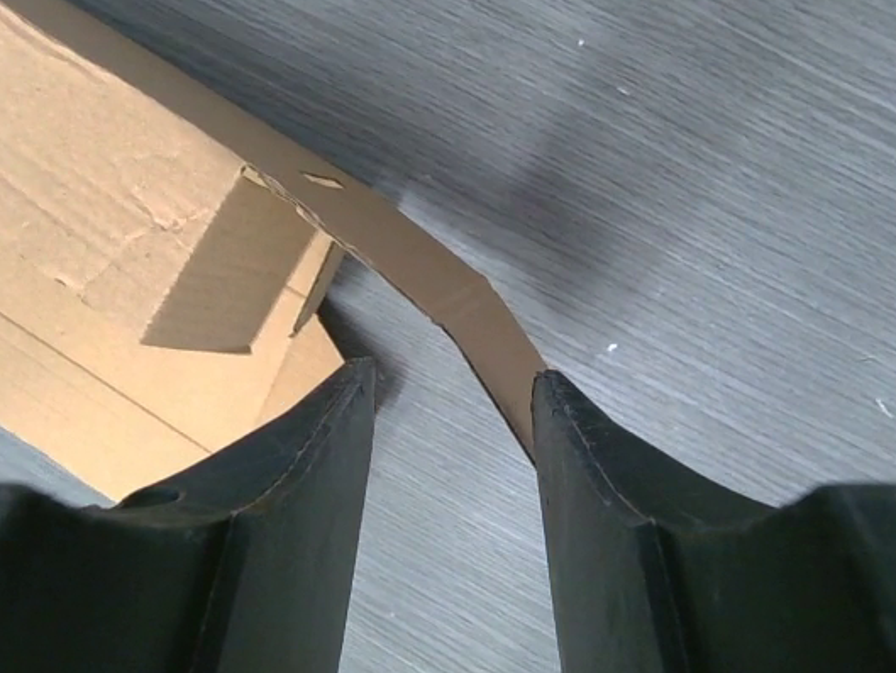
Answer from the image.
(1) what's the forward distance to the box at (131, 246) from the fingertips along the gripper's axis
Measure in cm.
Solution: 3.0
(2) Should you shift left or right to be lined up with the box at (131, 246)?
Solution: left
